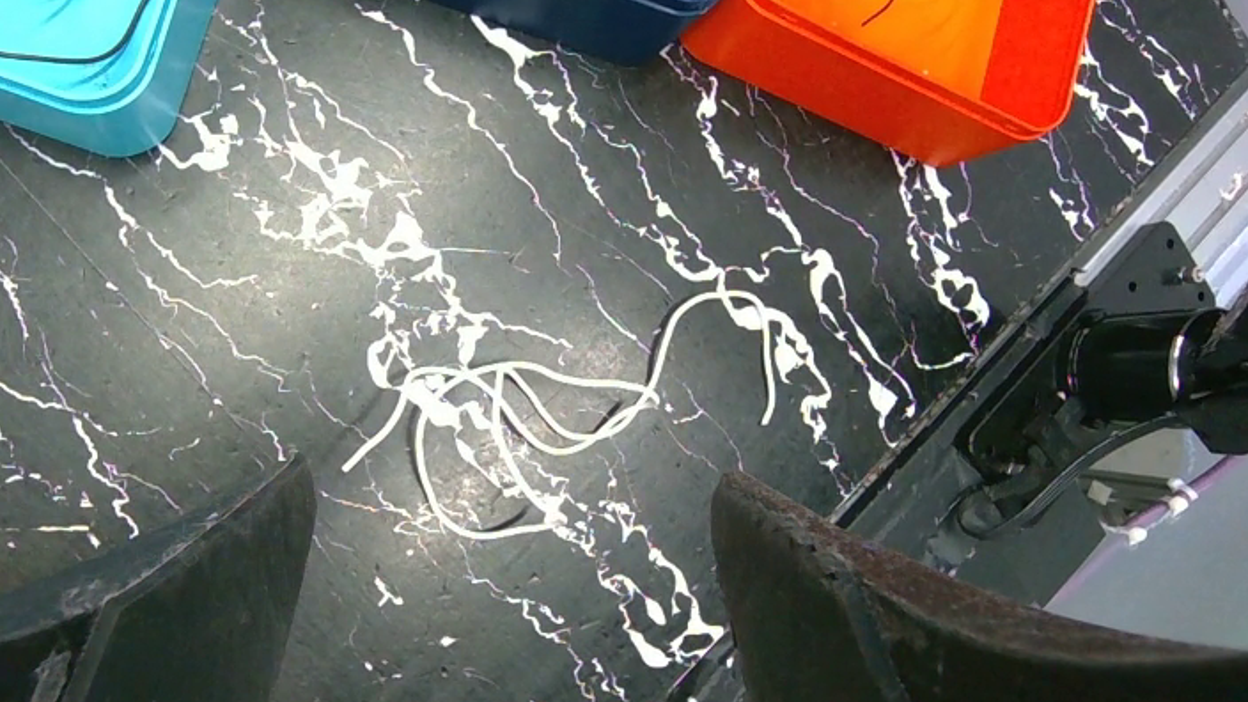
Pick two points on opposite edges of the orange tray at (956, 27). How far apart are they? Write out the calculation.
Real span ≈ 18.4 cm
Edges: (694, 56), (1080, 56)
Apparent span = 1080 - 694 = 386 px
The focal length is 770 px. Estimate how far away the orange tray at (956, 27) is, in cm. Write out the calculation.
Depth = focal length × real span / apparent span = 770 × 18.4 / 386 = 36.7 cm
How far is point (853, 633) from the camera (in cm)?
8.5
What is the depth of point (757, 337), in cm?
37.7
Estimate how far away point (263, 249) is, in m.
0.31
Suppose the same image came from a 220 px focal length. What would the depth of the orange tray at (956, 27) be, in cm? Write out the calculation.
Depth = focal length × real span / apparent span = 220 × 18.4 / 386 = 10.5 cm
